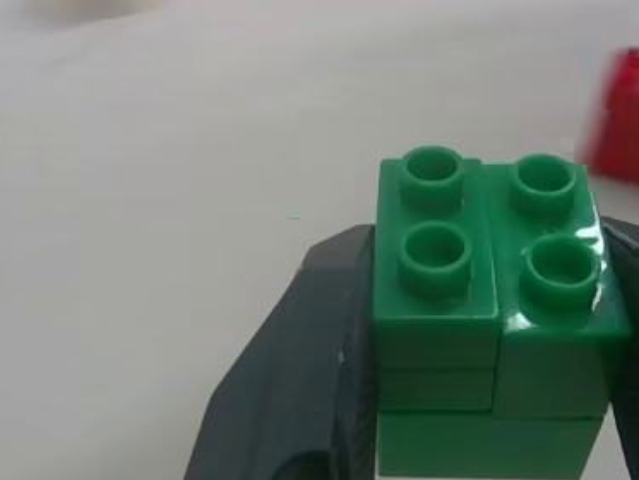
(1) Locate a green cube with one point.
Solution: [492, 311]
(2) Estimate how far from the lens pixel [542, 220] is. Answer in meters.
Solution: About 0.083 m.
